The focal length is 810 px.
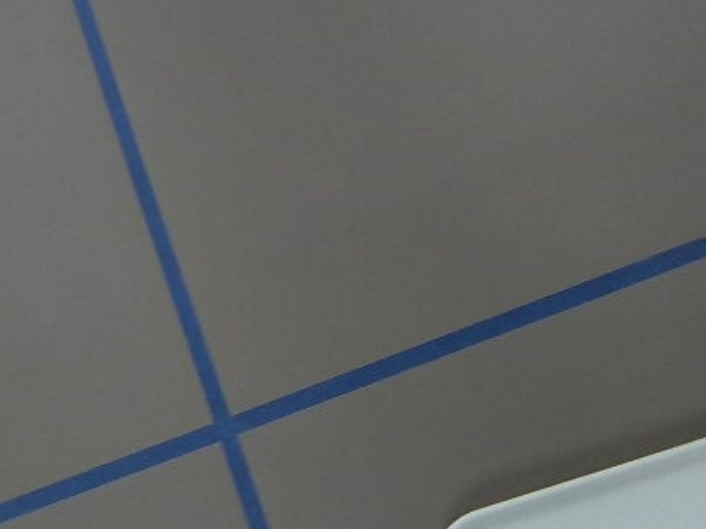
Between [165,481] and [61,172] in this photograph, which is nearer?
[165,481]

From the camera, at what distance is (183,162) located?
457mm

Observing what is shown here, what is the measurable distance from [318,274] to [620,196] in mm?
163

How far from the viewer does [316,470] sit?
1.392 ft

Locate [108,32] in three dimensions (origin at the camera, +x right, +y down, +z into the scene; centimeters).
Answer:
(-14.8, -14.0, 47.4)

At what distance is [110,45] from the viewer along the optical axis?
18.62 inches

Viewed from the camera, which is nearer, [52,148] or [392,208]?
[392,208]

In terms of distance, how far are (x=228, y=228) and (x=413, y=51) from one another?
144 mm

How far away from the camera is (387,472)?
0.420 m

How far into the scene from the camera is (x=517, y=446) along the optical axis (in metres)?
0.413

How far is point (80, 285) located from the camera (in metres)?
0.454

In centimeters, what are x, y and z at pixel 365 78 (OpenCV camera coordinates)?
(0.7, -10.5, 44.9)

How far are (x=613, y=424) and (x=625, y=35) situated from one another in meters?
0.204

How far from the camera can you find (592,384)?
0.413 meters

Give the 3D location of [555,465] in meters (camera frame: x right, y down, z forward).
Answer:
(0.100, 0.099, 0.410)

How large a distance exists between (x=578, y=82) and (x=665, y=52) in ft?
0.155

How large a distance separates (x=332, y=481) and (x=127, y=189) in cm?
19.8

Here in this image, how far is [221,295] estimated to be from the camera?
443 millimetres

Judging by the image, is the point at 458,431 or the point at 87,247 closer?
the point at 458,431

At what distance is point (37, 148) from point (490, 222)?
0.267 m

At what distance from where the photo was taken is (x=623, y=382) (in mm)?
410
